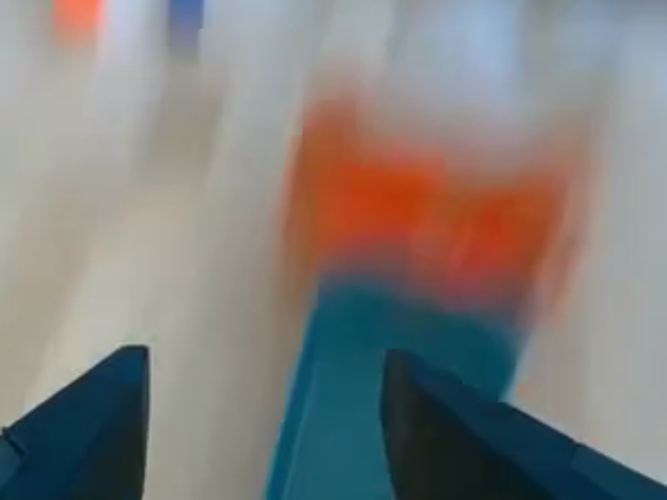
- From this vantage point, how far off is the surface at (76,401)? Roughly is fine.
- About 8 cm
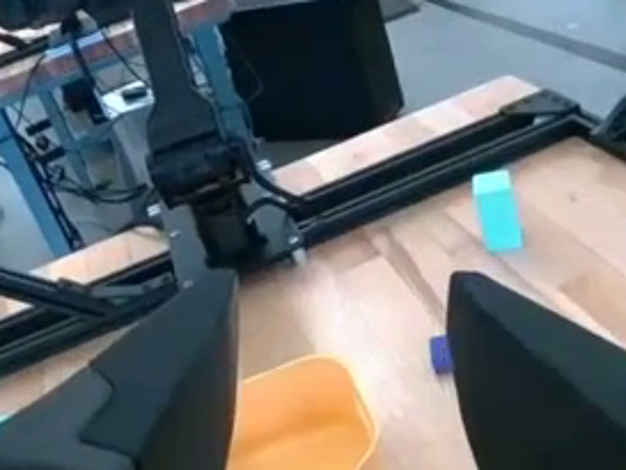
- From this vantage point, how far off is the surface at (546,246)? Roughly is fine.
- About 63 cm
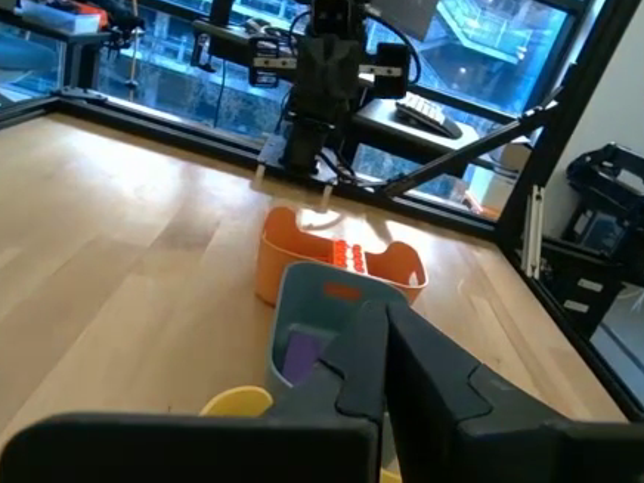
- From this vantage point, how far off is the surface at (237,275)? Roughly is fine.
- About 47 cm
